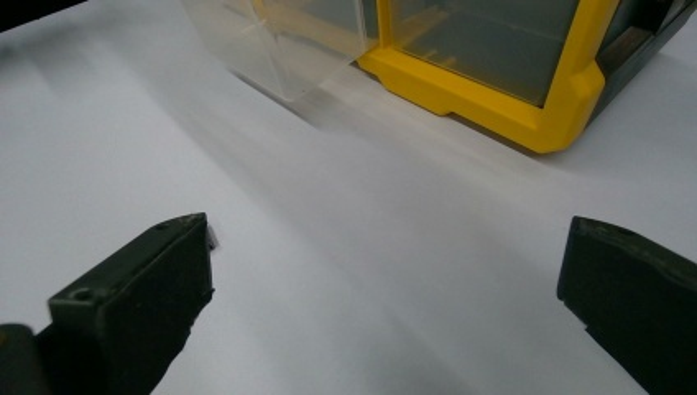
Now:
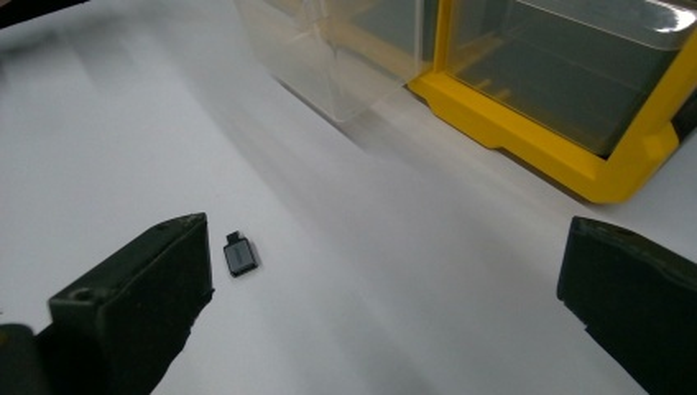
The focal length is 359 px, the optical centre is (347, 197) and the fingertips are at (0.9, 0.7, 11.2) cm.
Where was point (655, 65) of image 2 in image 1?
[569, 12]
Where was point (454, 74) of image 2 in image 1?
[401, 48]
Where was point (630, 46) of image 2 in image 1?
[553, 1]
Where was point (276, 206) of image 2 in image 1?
[239, 196]
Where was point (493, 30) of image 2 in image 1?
[437, 4]
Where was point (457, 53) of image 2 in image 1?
[401, 27]
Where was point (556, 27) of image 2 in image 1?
out of view
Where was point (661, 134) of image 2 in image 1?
[586, 72]
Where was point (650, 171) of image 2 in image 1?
[584, 111]
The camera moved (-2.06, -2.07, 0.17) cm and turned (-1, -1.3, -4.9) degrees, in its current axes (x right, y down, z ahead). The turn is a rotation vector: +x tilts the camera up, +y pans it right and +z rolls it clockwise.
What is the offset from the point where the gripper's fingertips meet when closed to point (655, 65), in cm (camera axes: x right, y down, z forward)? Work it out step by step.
Same point in image 1: (569, 12)
Lens distortion: small
Corrected for the turn = (569, 12) rotated by (1, 1.3, 4.9) degrees = (598, 22)
Shift in x = 598 - 655 = -57 px
Pixels from centre = 598 - 347 = 251 px
Depth = (focal length * move right - pixels from centre * move ahead) / shift = (359 * (-2.06) - 251 * 0.17) / (-57) = (-739.54 - 42.67) / (-57) = -782.21 / (-57) = 13.7 cm
Right of the camera ~ 11.9 cm
Down from the camera ~ -5.1 cm
Offset = (right, down, depth) - fingertips = (11.9, -5.1, 13.7) - (0.9, 0.7, 11.2) = (11.0, -5.8, 2.5) cm
Between the fingers? no
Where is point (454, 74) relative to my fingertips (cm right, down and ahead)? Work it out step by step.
Same point in image 1: (401, 48)
Lens distortion: small
Corrected for the turn = (401, 48) rotated by (1, 1.3, 4.9) degrees = (423, 46)
Shift in x = 423 - 454 = -31 px
Pixels from centre = 423 - 347 = 76 px
Depth = (focal length * move right - pixels from centre * move ahead) / shift = (359 * (-2.06) - 76 * 0.17) / (-31) = (-739.54 - 12.92) / (-31) = -752.46 / (-31) = 24.3 cm
Right of the camera = (x - centre x) * depth / focal length = (454 - 347) * 24.3 / 359 = 7.2 cm
Down from the camera = (y - centre y) * depth / focal length = (74 - 197) * 24.3 / 359 = -8.3 cm
Offset = (right, down, depth) - fingertips = (7.2, -8.3, 24.3) - (0.9, 0.7, 11.2) = (6.3, -9.0, 13.1) cm
Between the fingers? no
